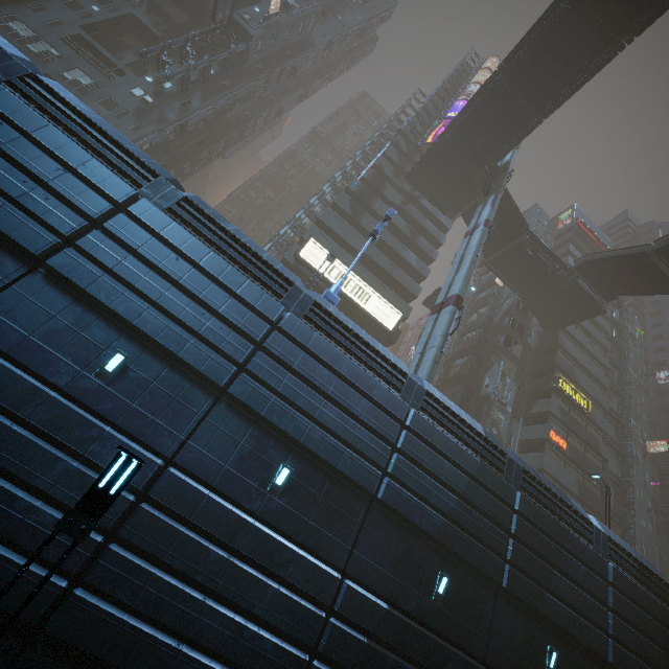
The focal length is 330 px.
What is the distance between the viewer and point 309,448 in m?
10.5

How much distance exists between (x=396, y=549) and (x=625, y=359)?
51624 millimetres

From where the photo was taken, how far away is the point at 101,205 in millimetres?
10195

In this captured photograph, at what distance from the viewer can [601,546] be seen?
15633mm

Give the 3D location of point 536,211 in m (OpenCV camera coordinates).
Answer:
(30.12, -18.29, 49.81)

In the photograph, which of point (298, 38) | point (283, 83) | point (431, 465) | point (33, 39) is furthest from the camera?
point (283, 83)

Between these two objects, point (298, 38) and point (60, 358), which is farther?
point (298, 38)

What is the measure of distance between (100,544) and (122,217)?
8.90m

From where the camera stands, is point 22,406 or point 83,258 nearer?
point 22,406

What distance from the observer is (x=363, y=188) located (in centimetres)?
3428

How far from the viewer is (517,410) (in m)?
34.9

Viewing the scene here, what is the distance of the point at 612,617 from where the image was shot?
13820 millimetres

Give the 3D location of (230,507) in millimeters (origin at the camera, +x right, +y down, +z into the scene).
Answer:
(-2801, 4659, 9008)

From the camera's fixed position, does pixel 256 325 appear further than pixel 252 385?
Yes

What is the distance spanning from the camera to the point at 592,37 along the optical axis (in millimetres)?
23453

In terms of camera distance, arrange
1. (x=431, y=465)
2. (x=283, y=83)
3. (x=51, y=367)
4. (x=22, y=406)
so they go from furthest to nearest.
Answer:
(x=283, y=83)
(x=431, y=465)
(x=51, y=367)
(x=22, y=406)

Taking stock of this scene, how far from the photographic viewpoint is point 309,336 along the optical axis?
1192 cm

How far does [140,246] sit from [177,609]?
9751mm

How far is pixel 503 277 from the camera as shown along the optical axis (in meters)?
36.8

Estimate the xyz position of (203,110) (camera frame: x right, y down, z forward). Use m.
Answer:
(-12.57, -21.49, 32.06)

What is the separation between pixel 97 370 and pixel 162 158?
1352 inches

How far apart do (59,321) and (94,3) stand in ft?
129

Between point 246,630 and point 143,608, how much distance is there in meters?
2.49
